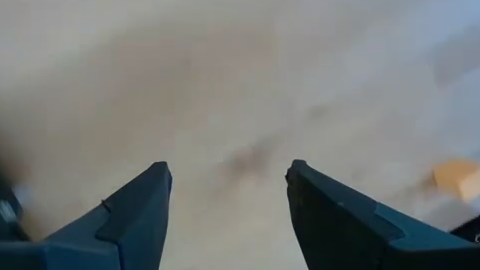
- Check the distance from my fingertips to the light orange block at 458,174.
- 35.9cm
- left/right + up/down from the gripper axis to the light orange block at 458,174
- 27.1cm right and 11.4cm down
